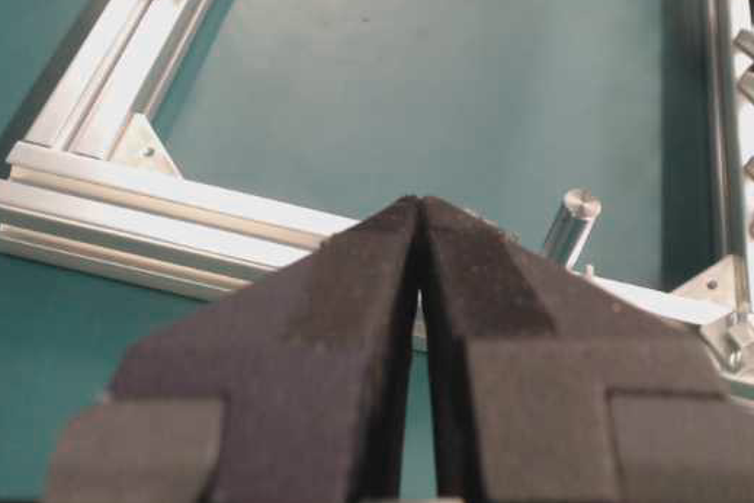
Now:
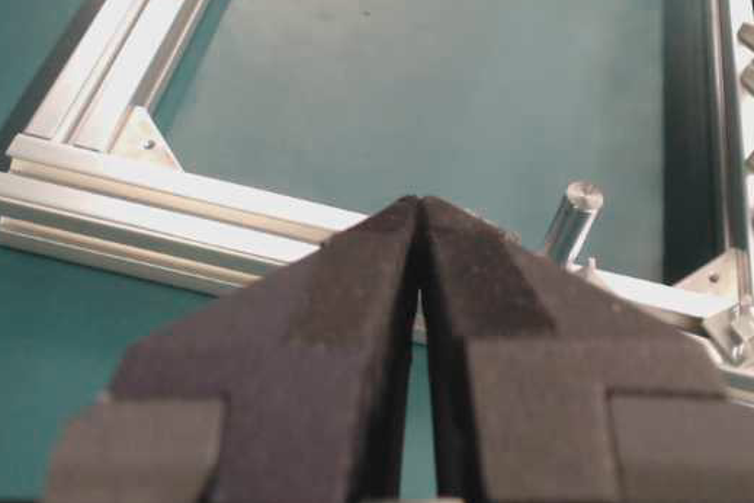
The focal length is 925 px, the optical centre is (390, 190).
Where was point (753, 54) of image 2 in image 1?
[750, 61]
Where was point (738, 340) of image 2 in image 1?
[736, 347]
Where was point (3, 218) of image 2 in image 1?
[3, 226]
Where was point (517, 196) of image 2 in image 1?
[516, 203]
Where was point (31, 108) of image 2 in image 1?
[31, 116]
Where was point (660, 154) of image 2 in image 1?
[658, 161]
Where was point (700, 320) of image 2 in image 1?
[698, 327]
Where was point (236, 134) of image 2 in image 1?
[235, 141]
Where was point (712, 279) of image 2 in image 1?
[710, 286]
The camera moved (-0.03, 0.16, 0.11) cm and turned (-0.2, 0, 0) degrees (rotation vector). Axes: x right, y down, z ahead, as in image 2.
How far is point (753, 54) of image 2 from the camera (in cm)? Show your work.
Match in image 1: (750, 61)
Lens distortion: small
Corrected for the turn = (750, 61) rotated by (0.2, 0, 0) degrees = (750, 58)
Disparity in y = 58 - 54 = 4 px, too small to triangulate
Depth by eye: about 42.7 cm
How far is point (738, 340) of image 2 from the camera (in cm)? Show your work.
Match in image 1: (736, 347)
Lens distortion: small
Corrected for the turn = (736, 347) rotated by (0.2, 0, 0) degrees = (736, 344)
Disparity in y = 344 - 340 = 4 px, too small to triangulate
Depth by eye: about 31.6 cm
